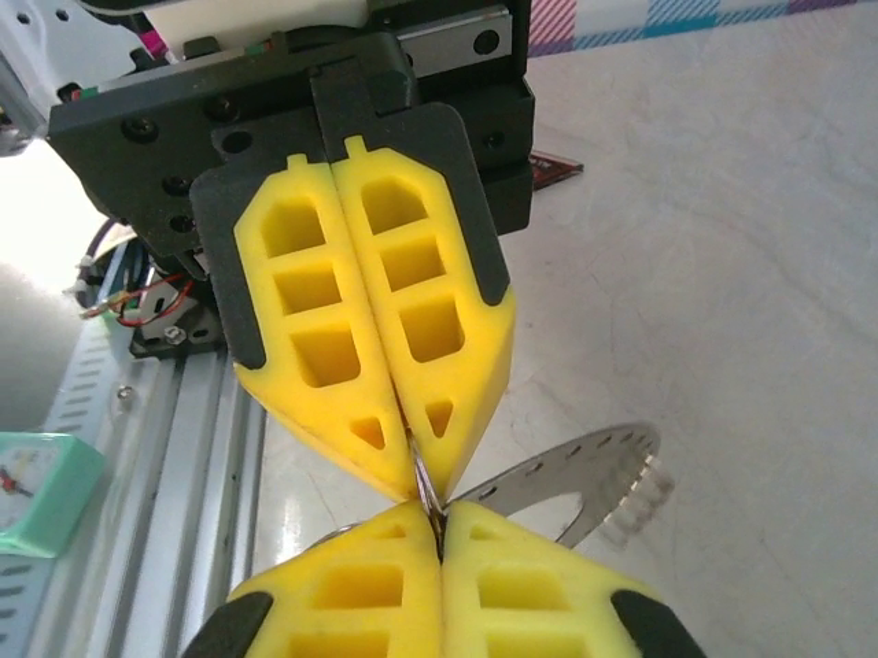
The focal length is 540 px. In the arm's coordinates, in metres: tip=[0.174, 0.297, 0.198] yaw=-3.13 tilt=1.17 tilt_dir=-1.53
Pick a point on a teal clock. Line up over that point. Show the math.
Teal clock: at (50, 472)
Spot straight below the gripper: below the image
Gap right in the image ≈ -0.224 m
Gap up in the image ≈ 0.097 m
Image right, in the arm's axes = (cos(yaw), sin(yaw)) = (cos(-3.13), sin(-3.13)) = (-1.000, -0.012)
Image up, in the arm's axes = (-sin(yaw), cos(yaw)) = (0.012, -1.000)
Move = gap right × image right + gap up × image up = -0.224 × (-1.000, -0.012) + 0.097 × (0.012, -1.000) = (0.225, -0.094) m
Goal = tip + move = (0.174, 0.297) + (0.225, -0.094) = (0.399, 0.203) m
Length of the move = √(0.225² + (-0.094)²) = 0.244 m
Lined up before moving (within 0.02 m)? 0.244 ≥ 0.02, so no
